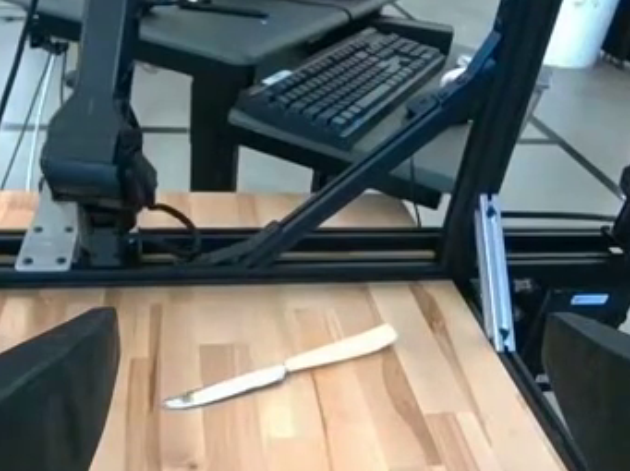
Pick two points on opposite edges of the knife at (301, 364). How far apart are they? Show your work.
True size ≈ 21.6 cm
Edge pixels: (170, 410), (396, 332)
Apparent size = √((396 - 170)² + (410 - 332)²) = 239 px
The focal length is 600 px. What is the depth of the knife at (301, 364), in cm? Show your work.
Distance from the camera = focal length · true size / apparent size = 600 · 21.6 / 239 = 54.2 cm
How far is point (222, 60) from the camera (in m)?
0.766
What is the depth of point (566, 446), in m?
0.475
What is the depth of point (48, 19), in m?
0.868
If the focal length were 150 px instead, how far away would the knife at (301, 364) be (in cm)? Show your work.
Distance from the camera = focal length · true size / apparent size = 150 · 21.6 / 239 = 13.6 cm
